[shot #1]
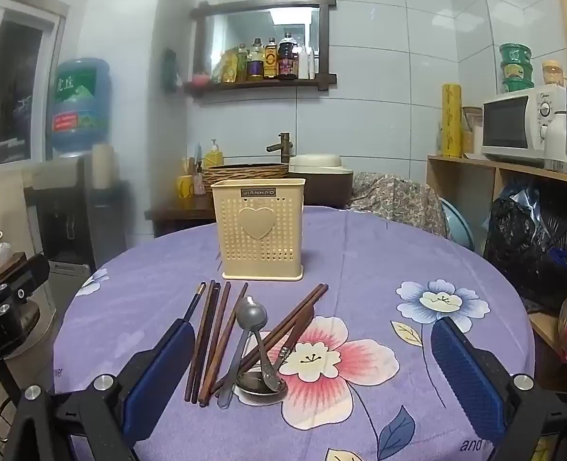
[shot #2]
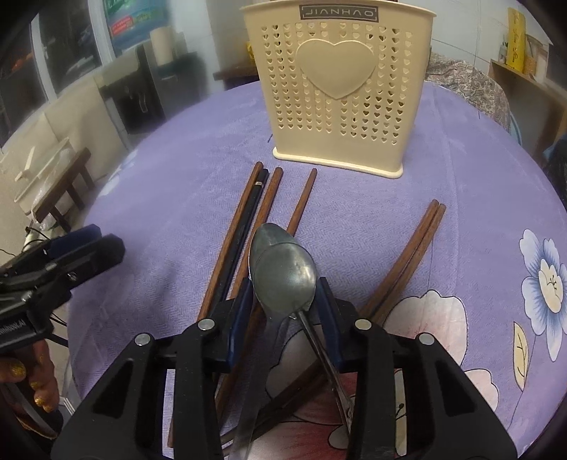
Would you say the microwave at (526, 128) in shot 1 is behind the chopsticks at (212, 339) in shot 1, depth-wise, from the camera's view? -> Yes.
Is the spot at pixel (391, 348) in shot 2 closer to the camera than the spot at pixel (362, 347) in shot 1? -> Yes.
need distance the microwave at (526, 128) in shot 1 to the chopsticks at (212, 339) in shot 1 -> 102.3 cm.
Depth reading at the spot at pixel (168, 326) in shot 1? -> 34.1 cm.
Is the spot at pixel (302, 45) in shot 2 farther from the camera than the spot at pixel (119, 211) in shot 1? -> No.
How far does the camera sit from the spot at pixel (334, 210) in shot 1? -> 85.5 cm.
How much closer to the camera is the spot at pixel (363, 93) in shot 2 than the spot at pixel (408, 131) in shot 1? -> 123.2 cm.
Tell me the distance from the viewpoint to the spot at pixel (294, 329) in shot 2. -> 11.6 cm.
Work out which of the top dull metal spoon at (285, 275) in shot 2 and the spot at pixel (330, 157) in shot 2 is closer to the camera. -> The top dull metal spoon at (285, 275) in shot 2.
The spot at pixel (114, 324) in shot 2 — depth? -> 12.2 cm.
